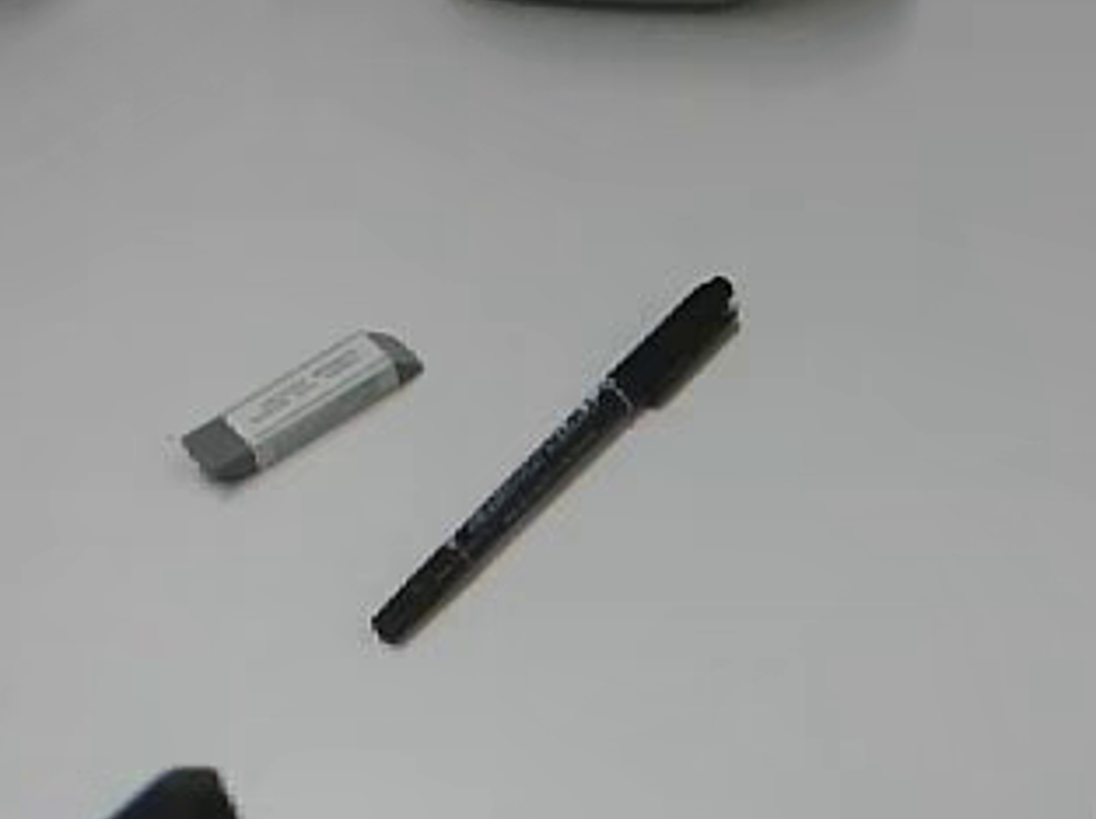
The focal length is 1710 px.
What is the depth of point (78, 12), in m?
0.54
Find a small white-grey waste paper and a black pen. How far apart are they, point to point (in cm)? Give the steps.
Small white-grey waste paper: pixel (362, 365), depth ≈ 44.9 cm
Black pen: pixel (681, 341), depth ≈ 45.5 cm
Gap in the image plane ≈ 8.3 cm
Depth gap = 45.5 − 44.9 = 0.6 cm
Total distance = √(gap in the image plane² + depth gap²) = √(8.3² + 0.6²) = 8.3 cm
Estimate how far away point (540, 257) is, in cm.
48.4
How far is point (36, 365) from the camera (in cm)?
46.2
